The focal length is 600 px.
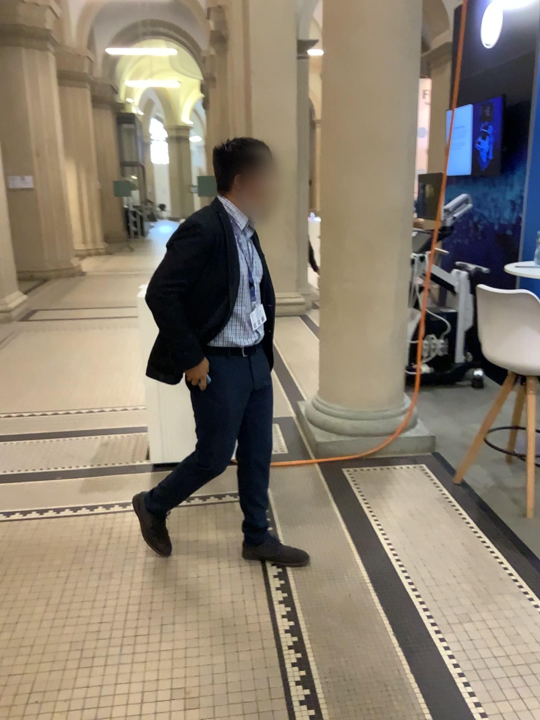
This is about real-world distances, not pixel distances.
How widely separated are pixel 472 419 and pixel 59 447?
269cm

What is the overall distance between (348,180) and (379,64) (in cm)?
58

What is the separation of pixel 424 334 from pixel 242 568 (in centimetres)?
273

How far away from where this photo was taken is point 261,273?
2.42m

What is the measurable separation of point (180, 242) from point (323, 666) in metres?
1.50

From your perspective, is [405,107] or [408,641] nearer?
[408,641]

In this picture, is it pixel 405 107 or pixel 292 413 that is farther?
pixel 292 413

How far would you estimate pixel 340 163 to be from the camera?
3.24m

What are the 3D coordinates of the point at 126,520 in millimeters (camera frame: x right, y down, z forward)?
(-695, 781, 2895)

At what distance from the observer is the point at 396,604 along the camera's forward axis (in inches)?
89.4

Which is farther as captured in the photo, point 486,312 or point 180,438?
point 180,438

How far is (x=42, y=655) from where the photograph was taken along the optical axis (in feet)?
6.78

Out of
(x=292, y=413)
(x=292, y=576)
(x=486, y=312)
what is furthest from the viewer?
(x=292, y=413)

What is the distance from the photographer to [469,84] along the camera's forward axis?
4680 millimetres

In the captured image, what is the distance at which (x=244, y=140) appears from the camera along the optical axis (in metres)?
2.12

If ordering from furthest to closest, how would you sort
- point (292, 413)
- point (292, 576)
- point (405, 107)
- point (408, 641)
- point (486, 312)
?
point (292, 413)
point (405, 107)
point (486, 312)
point (292, 576)
point (408, 641)

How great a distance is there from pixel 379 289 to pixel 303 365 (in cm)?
163

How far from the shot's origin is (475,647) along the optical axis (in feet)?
6.74

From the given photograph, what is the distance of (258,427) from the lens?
2.45 m

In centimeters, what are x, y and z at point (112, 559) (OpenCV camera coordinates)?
(-68, 87, 259)

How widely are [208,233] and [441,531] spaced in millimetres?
1703

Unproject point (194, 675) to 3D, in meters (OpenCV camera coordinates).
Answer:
(-0.25, 1.03, 1.96)

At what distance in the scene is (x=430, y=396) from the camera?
14.7ft
